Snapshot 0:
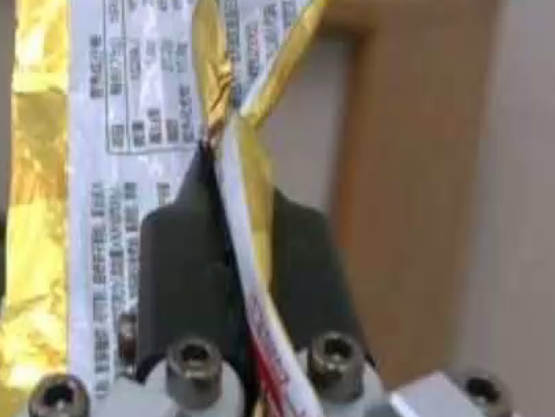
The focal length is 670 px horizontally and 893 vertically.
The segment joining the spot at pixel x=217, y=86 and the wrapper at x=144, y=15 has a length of 2.3 centimeters.
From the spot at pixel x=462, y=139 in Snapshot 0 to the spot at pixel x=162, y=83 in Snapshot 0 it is 45.1 centimeters.
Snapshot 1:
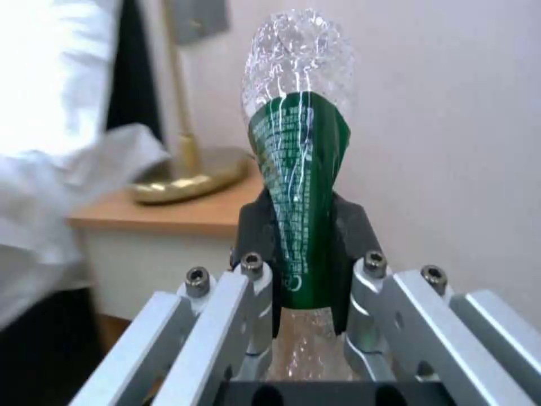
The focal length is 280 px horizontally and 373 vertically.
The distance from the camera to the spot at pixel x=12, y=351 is 51.3 centimeters.
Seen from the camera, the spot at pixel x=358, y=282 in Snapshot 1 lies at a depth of 8.7 centimeters.
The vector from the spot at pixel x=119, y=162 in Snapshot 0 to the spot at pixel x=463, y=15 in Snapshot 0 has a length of 39.3 centimeters.
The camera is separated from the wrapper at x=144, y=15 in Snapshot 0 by 14.4 centimeters.
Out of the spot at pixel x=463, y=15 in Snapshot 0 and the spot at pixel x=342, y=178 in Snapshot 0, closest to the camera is the spot at pixel x=342, y=178 in Snapshot 0.
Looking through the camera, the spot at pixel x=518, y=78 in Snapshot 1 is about 51.9 centimeters away.
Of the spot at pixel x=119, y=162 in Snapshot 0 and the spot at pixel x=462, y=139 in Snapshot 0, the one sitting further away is the spot at pixel x=462, y=139 in Snapshot 0.
